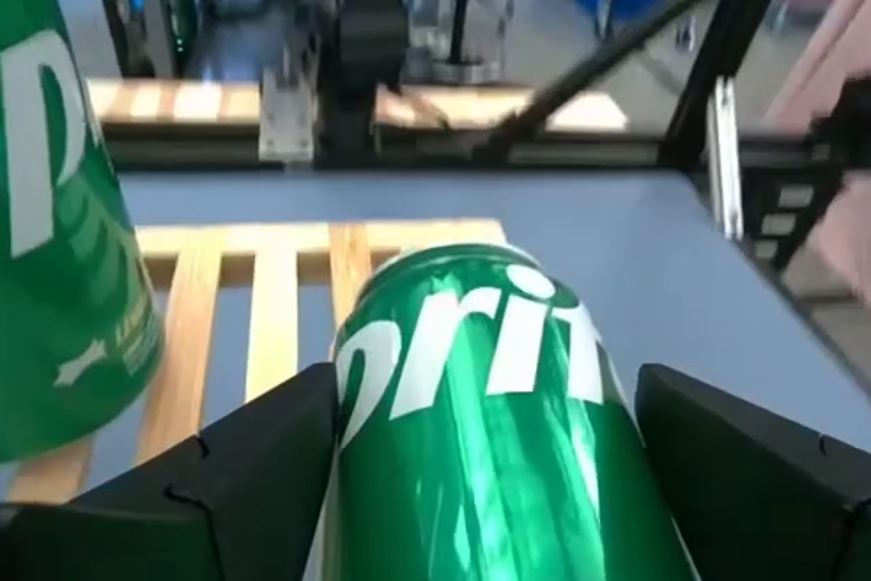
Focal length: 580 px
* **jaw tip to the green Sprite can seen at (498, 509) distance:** 3.6 centimetres
